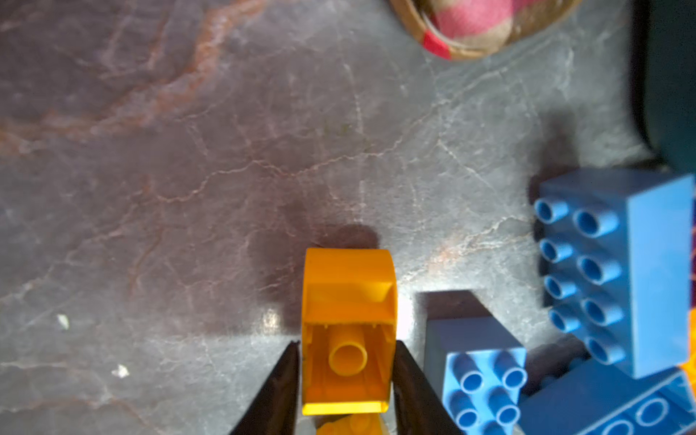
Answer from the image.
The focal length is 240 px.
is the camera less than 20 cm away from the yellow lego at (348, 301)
Yes.

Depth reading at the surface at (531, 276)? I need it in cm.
Approximately 10.8 cm.

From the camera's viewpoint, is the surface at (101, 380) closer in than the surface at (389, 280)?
No.

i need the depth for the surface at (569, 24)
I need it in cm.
Approximately 8.6 cm.

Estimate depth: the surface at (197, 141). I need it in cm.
Approximately 8.6 cm.

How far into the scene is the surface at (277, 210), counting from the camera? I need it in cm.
Approximately 9.4 cm.

